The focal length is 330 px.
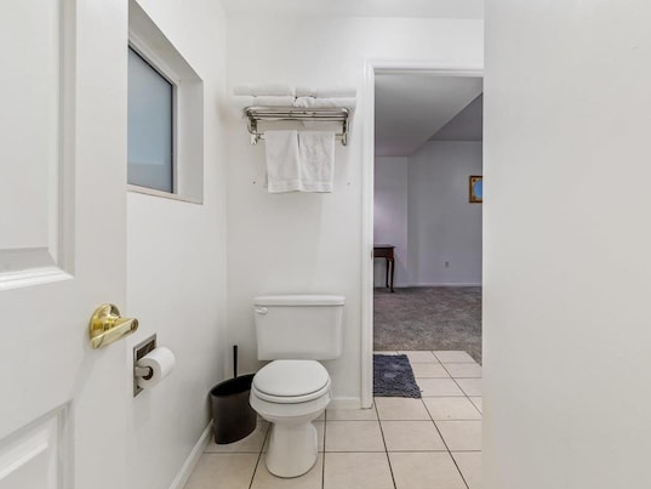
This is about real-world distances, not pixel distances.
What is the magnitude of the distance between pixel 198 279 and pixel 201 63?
41.5 inches

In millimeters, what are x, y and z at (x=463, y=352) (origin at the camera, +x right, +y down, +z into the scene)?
(1234, 958, 2900)

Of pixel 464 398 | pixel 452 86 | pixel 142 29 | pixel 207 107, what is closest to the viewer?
pixel 142 29

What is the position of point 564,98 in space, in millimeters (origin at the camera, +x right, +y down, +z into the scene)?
(492, -300, 654)

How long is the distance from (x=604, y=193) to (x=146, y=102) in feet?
5.17

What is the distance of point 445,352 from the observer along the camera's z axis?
2.91m

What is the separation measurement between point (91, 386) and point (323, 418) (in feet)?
5.34

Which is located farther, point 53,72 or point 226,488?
point 226,488

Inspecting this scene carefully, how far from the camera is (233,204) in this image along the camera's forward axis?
6.58ft

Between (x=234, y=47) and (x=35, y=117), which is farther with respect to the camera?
(x=234, y=47)

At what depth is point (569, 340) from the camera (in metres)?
0.65

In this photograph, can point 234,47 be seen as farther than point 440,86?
No

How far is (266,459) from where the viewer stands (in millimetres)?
1581

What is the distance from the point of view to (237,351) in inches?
78.8

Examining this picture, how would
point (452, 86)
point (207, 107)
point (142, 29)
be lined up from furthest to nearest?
point (452, 86) > point (207, 107) > point (142, 29)

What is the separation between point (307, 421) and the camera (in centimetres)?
147

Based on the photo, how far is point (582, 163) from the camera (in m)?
0.61

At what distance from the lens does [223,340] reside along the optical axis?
76.9 inches

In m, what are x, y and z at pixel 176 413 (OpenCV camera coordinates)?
(-0.62, 0.70, 1.39)

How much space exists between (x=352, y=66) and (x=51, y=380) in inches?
79.2

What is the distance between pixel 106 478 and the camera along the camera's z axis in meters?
0.57

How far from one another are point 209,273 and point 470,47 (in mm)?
1999

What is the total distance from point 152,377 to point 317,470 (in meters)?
0.89
